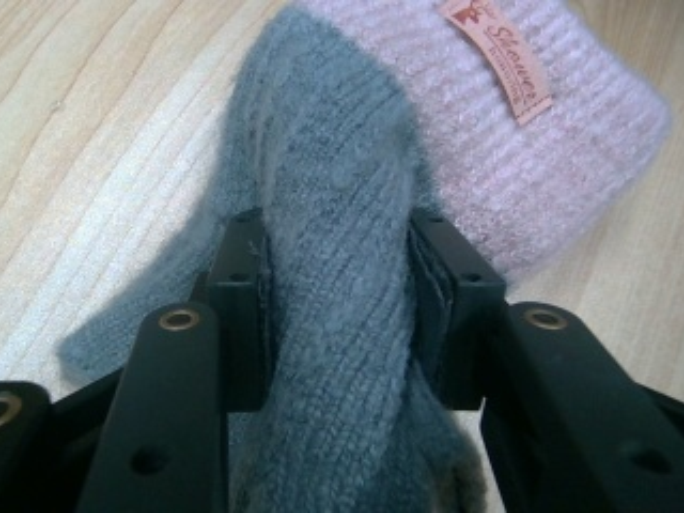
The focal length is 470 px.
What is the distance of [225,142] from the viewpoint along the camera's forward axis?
5.03 inches

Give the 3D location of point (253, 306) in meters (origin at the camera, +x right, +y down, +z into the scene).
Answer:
(-0.015, 0.008, 0.076)

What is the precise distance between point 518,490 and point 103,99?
0.451ft

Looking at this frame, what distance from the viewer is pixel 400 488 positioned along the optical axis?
0.080 meters

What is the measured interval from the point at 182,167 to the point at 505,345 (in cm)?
9.4

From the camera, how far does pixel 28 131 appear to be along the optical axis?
0.122 meters

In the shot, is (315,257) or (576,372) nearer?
(576,372)

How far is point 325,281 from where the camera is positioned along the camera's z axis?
0.275 feet

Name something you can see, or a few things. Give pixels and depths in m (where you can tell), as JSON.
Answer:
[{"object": "knitted sock", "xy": [336, 278], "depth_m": 0.084}, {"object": "small orange label", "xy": [496, 58]}]

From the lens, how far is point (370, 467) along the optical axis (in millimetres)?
76

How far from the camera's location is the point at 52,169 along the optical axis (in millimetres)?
119

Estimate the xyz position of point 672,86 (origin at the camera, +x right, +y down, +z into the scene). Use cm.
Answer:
(10.7, -5.5, 15.9)

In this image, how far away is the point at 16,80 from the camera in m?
0.128

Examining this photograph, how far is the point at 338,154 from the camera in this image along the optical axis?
0.292 ft

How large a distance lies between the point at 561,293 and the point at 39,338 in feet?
0.432

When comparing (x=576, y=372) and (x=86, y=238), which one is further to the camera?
(x=86, y=238)

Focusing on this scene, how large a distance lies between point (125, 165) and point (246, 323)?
0.073 m

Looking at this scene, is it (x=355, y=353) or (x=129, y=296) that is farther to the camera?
(x=129, y=296)
